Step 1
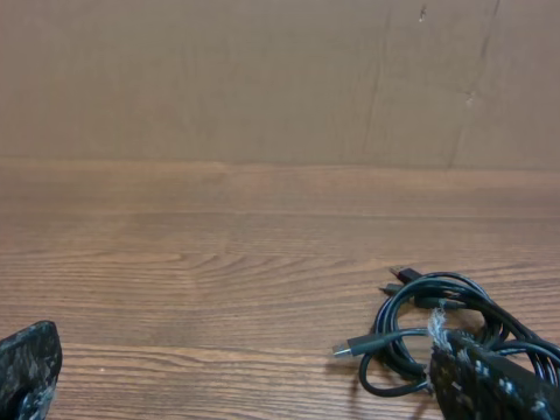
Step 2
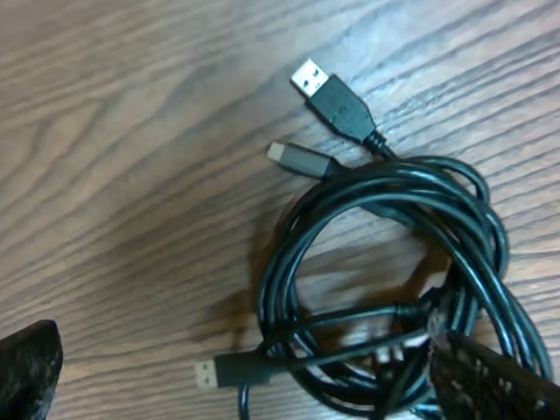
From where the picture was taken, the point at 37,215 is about 0.18 m away.
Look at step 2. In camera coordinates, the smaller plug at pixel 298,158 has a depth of 0.17 m.
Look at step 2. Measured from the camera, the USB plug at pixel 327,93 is 0.16 m away.
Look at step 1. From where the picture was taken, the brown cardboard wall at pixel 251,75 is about 0.56 m away.
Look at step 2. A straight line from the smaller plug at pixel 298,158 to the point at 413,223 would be 0.06 m long.
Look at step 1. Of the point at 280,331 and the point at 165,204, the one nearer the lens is the point at 280,331.
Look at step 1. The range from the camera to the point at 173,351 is 0.29 m.
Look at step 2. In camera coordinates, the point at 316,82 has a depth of 0.16 m.
